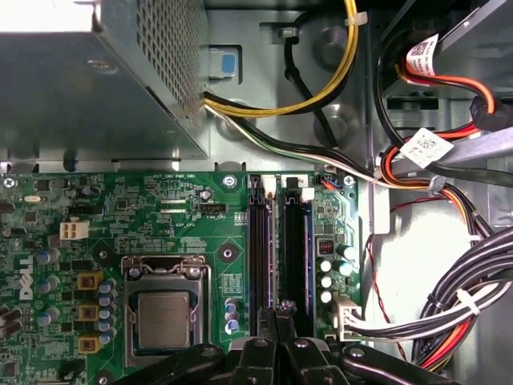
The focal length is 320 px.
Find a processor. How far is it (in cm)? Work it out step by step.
Position in the image: (162, 318)
Opposite edges: (164, 292), (164, 350)
Size in the image = 350 - 292 = 58 px
True size ≈ 3.4 cm
Depth = focal length · true size / size in the image = 320 · 3.4 / 58 = 18.8 cm
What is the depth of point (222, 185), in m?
0.194
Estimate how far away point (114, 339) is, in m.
0.188
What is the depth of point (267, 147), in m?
0.188
